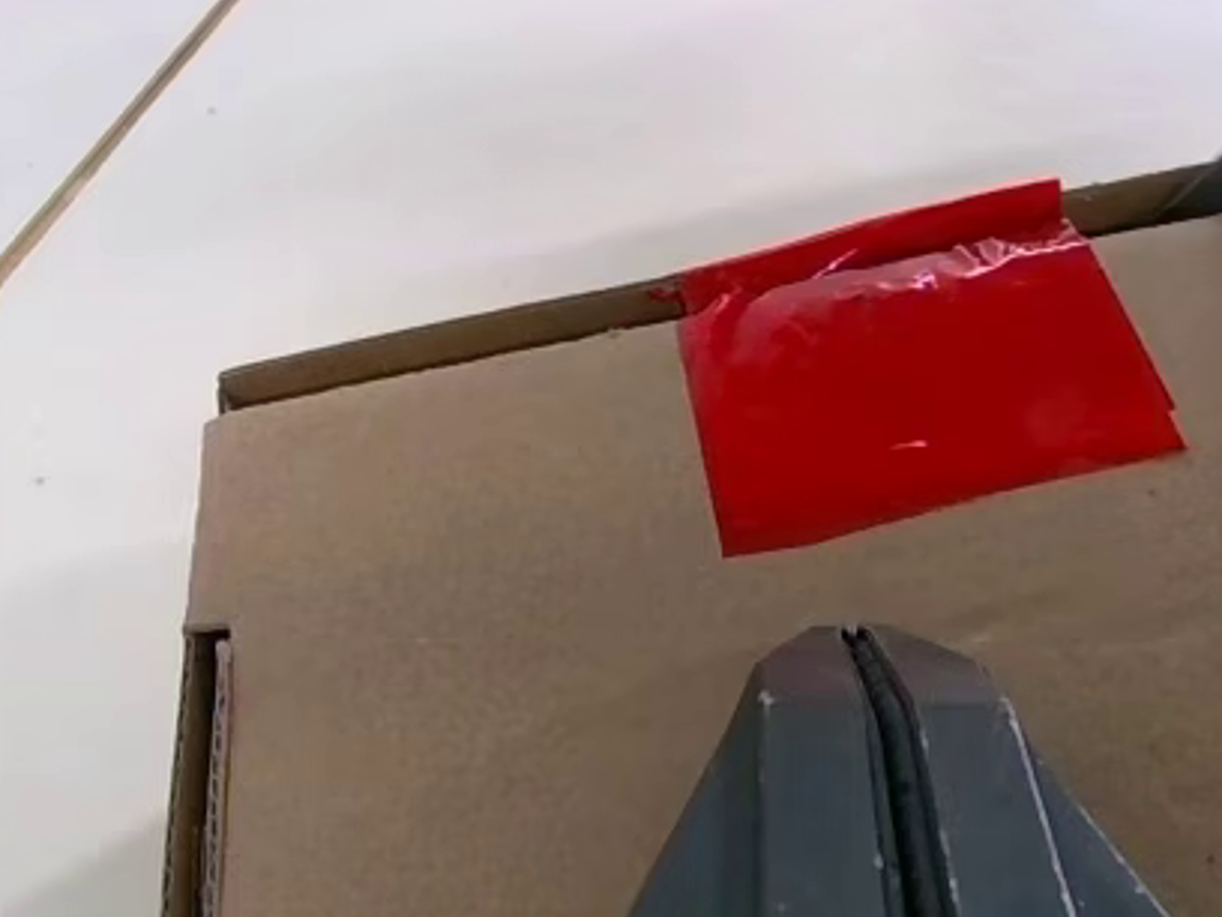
To grasp the red tape, the gripper must open about 4.7 centimetres.
